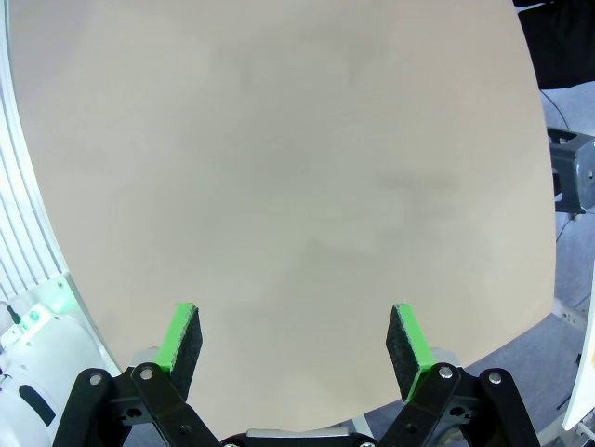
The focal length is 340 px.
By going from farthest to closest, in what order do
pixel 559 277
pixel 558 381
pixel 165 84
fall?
pixel 558 381, pixel 559 277, pixel 165 84

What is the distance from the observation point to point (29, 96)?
9.64 inches

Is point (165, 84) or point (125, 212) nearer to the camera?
point (165, 84)

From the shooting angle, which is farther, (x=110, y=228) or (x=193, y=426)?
(x=110, y=228)

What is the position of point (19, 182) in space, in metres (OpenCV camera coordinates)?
(-0.424, -0.072, 0.382)

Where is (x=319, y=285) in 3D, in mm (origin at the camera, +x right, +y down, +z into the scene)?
(21, 56, 336)

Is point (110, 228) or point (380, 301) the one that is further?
point (380, 301)

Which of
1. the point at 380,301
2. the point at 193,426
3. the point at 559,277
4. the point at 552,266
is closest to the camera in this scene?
the point at 193,426

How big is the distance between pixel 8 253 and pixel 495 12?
2.549 feet

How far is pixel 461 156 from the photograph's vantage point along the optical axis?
32.9 cm

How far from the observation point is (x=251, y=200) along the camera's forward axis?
0.307 meters

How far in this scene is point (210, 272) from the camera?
0.316 metres

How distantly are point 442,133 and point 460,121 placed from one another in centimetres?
2.9

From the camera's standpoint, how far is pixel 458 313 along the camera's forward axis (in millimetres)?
375

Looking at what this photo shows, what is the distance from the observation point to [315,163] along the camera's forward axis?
30.7 cm

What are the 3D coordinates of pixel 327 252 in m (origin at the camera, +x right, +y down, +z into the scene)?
(0.029, 0.022, 0.329)

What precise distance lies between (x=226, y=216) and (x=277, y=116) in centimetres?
10.3

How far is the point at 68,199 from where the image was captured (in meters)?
0.278

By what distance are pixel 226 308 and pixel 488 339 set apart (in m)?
0.350

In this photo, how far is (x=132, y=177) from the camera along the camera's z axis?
285 millimetres

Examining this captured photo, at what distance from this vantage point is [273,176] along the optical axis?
0.999 ft

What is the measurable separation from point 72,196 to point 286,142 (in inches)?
8.61
